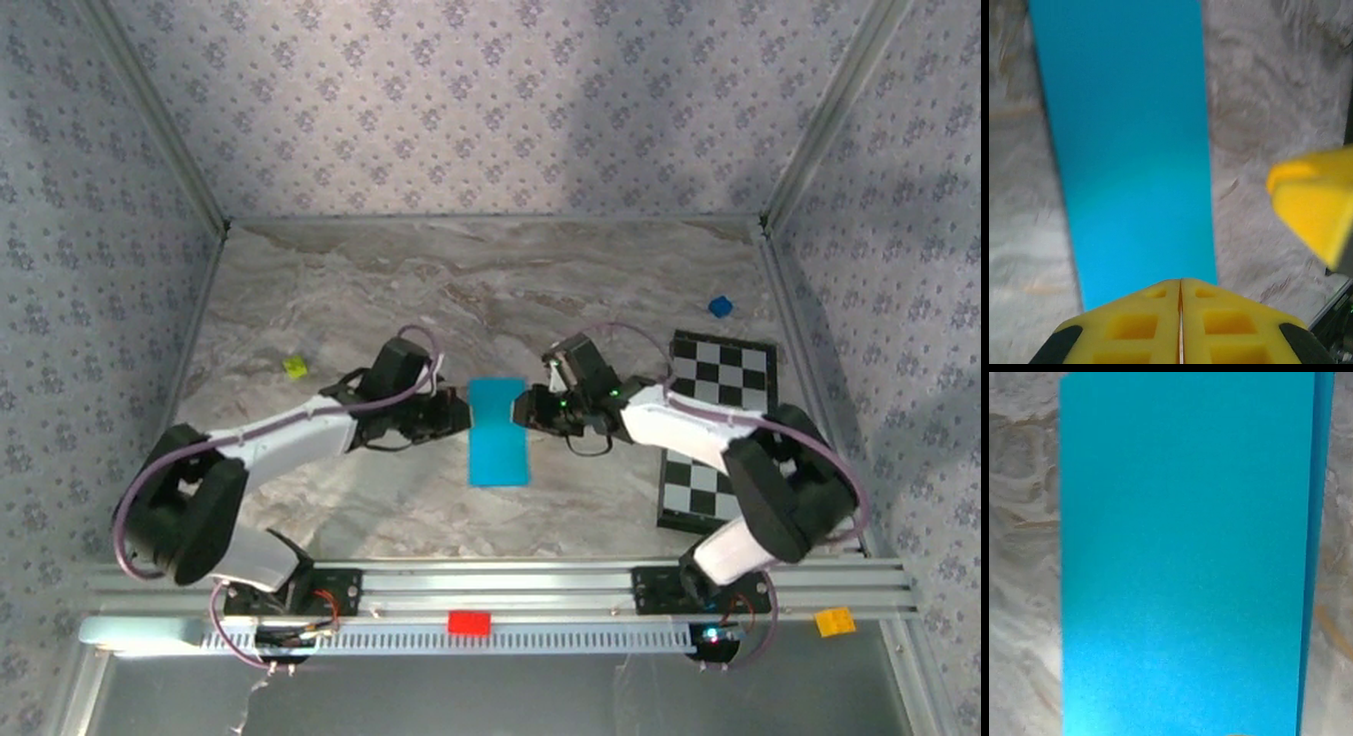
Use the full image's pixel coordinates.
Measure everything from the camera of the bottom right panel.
Taking point 1328,430 as the closer one, how much farther is point 1030,408? [inches] Use a full sentence.
Measured from the camera, point 1030,408 sits behind point 1328,430 by 2.7 inches.
Is the paper @ 1183,545 in excess of 7.8 inches from the lens?
Nope
Camera distance of point 1258,507? [inches] Use a full sentence.
As far as I can tell, point 1258,507 is 5.1 inches from the camera.
Range to point 1250,644? [inches] Use a full sentence.
From the viewpoint of this photo, point 1250,644 is 5.2 inches away.
Tell me the distance from the viewpoint to point 994,714. [inches] Use a full sentence.
The camera is separated from point 994,714 by 8.6 inches.
